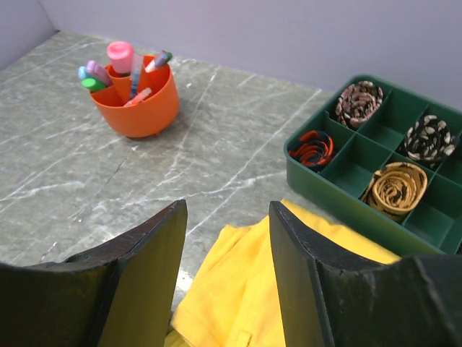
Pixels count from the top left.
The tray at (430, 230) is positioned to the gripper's right.
